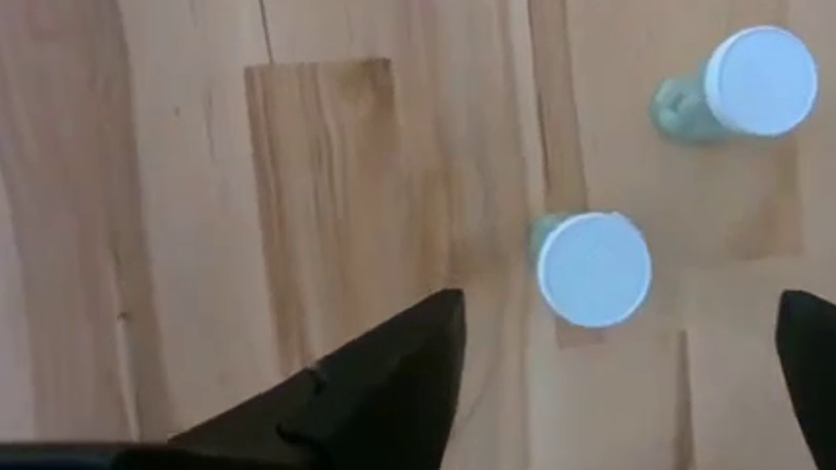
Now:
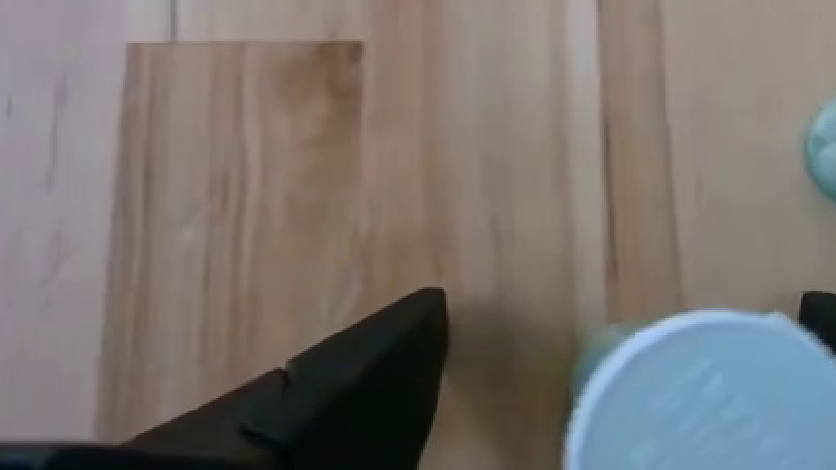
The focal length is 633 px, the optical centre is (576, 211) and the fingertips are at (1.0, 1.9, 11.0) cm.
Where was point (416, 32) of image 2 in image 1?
[421, 48]
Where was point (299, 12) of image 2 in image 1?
[348, 40]
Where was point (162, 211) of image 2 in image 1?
[284, 167]
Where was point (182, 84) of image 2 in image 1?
[282, 90]
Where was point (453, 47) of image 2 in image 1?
[445, 57]
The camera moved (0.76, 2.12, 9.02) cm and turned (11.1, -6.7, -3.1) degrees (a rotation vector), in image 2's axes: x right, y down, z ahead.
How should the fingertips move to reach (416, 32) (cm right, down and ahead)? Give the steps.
Match in image 1: (421, 48)
Lens distortion: small
Corrected for the turn = (421, 48) rotated by (-11.1, 6.7, 3.1) degrees = (507, 170)
Parallax in y = 170 - 32 = 138 px
Pixels from centre = 170 - 211 = -41 px
Depth = (focal length * move down - pixels from centre * move ahead) / parallax = (633 * 2.12 - (-41) * 9.02) / 138 = (1341.96 - (-369.82)) / 138 = 1711.78 / 138 = 12.4 cm
Right of the camera = (x - centre x) * depth / focal length = (416 - 576) * 12.4 / 633 = -3.1 cm
Down from the camera = (y - centre y) * depth / focal length = (32 - 211) * 12.4 / 633 = -3.5 cm
From the fingertips = (right, down, depth) - fingertips = (-3.1, -3.5, 12.4) - (1.0, 1.9, 11.0) = (-4.1, -5.4, 1.4) cm
Between the fingers? no
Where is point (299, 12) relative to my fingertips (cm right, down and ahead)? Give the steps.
Match in image 1: (348, 40)
Lens distortion: small
Corrected for the turn = (348, 40) rotated by (-11.1, 6.7, 3.1) degrees = (440, 161)
Parallax in y = 161 - 12 = 149 px
Pixels from centre = 161 - 211 = -50 px
Depth = (focal length * move down - pixels from centre * move ahead) / parallax = (633 * 2.12 - (-50) * 9.02) / 149 = (1341.96 - (-451)) / 149 = 1792.96 / 149 = 12.0 cm
Right of the camera = (x - centre x) * depth / focal length = (299 - 576) * 12.0 / 633 = -5.3 cm
Down from the camera = (y - centre y) * depth / focal length = (12 - 211) * 12.0 / 633 = -3.8 cm
From the fingertips = (right, down, depth) - fingertips = (-5.3, -3.8, 12.0) - (1.0, 1.9, 11.0) = (-6.3, -5.7, 1.0) cm
Between the fingers? no
